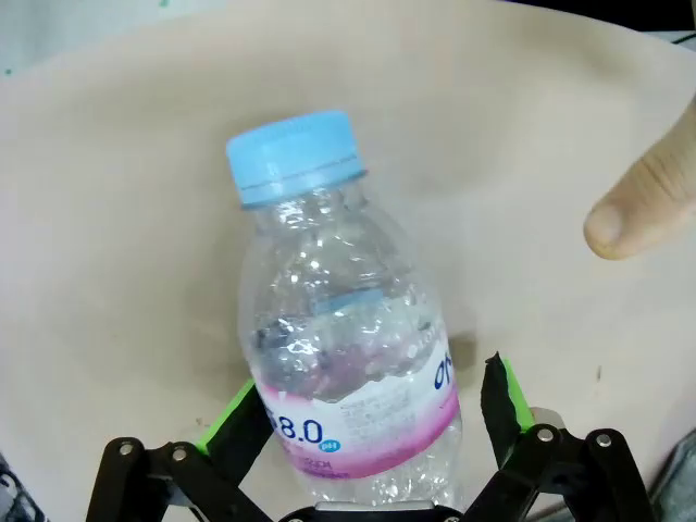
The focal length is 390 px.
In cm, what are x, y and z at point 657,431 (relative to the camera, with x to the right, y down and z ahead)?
(22.3, 11.9, 20.5)

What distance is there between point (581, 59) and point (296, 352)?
154 mm

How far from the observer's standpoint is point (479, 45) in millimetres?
119

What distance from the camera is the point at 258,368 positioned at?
0.102 metres

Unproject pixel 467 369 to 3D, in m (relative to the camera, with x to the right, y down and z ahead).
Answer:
(0.048, 0.042, 0.154)

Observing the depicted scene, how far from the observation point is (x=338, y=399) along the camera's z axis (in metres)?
0.093

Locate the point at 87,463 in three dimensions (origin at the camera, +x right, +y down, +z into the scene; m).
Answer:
(-0.124, 0.093, 0.140)

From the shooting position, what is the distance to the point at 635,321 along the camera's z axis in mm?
167

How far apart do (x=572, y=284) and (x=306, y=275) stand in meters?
0.120

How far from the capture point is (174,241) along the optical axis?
12.1 cm

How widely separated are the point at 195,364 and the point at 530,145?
0.148 m

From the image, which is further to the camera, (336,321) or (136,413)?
(136,413)

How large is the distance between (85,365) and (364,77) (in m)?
0.148

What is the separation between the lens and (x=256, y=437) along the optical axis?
117 millimetres

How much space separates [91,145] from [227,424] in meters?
0.101

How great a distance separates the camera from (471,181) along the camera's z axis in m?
0.132

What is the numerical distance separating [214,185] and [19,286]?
3.63 inches

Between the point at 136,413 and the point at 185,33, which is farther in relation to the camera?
the point at 136,413

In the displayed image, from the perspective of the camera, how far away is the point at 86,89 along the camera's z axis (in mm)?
101

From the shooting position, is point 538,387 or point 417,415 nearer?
point 417,415

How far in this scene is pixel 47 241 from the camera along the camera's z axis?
4.43 inches
